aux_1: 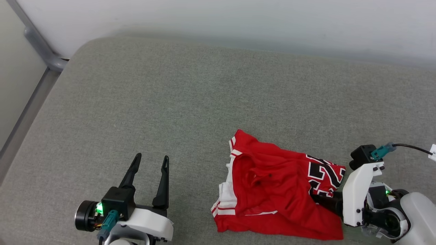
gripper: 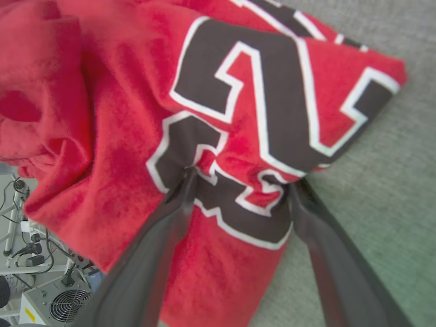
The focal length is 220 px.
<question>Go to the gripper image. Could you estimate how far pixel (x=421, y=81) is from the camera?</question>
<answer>61 mm</answer>
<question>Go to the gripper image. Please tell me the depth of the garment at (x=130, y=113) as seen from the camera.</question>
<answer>103 mm</answer>
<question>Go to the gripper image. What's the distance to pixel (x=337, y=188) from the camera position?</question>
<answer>77 mm</answer>
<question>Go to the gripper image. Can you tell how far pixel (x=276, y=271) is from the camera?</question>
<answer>96 mm</answer>
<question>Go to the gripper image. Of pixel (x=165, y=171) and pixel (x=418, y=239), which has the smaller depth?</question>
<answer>pixel (x=418, y=239)</answer>
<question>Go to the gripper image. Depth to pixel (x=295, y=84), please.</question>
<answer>69 mm</answer>
